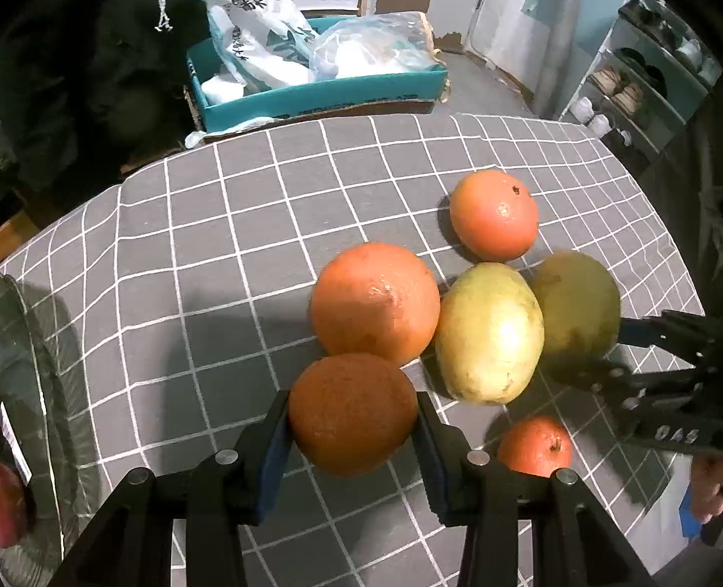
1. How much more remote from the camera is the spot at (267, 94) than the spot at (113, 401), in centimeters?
16.9
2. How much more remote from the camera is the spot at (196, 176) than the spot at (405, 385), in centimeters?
8.8
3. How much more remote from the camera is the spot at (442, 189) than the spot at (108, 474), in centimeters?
12.9
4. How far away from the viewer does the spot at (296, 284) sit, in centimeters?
17.9
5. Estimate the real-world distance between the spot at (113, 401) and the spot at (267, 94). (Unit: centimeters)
33.3
